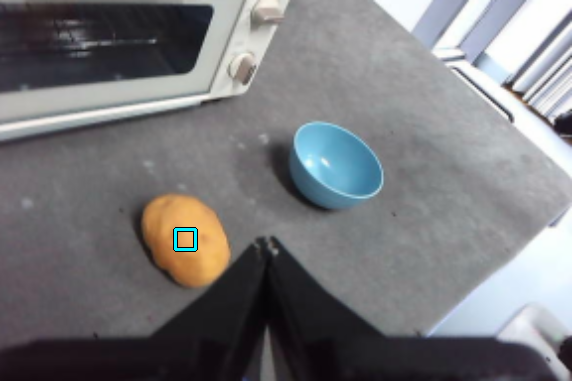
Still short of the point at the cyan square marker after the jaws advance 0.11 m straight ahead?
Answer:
Yes.
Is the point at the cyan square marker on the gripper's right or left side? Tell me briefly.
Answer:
Left for the point at the cyan square marker.
